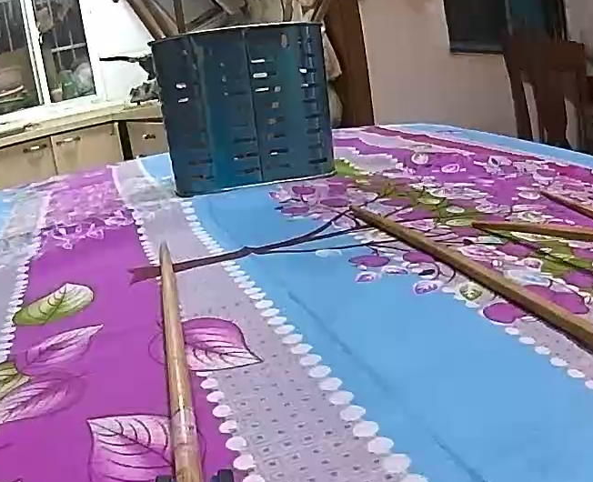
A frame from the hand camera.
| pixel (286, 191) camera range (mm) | 444 |
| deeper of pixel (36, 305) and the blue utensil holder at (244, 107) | blue utensil holder at (244, 107) |
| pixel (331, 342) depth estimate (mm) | 206 |
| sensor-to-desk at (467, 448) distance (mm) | 140 |
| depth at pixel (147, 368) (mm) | 194 |
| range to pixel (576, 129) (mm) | 2050 |
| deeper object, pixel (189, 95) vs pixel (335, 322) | pixel (189, 95) |
